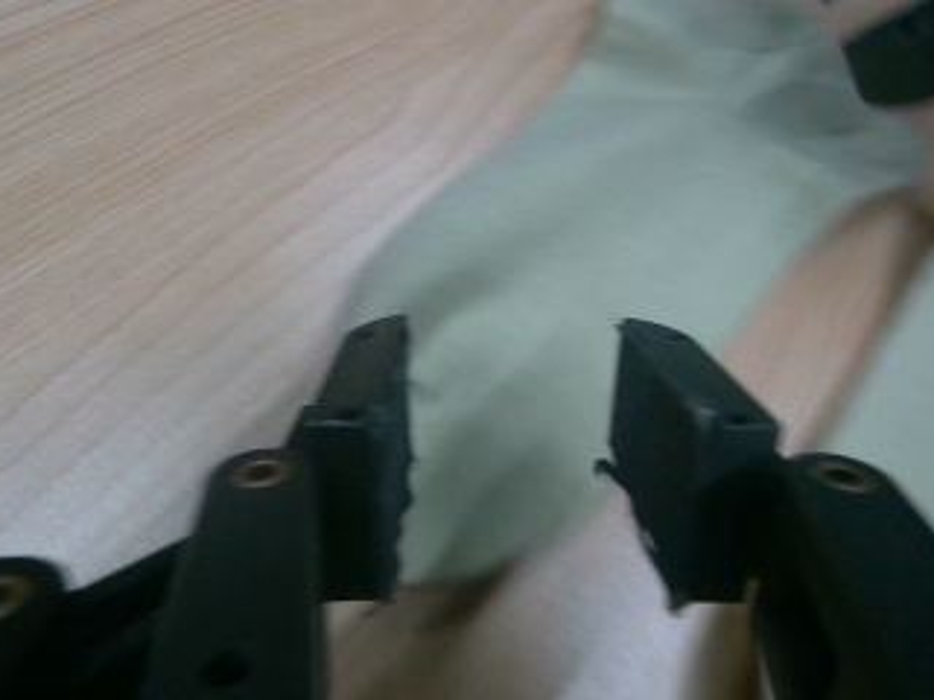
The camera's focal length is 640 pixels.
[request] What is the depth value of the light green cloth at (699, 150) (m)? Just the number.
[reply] 0.169
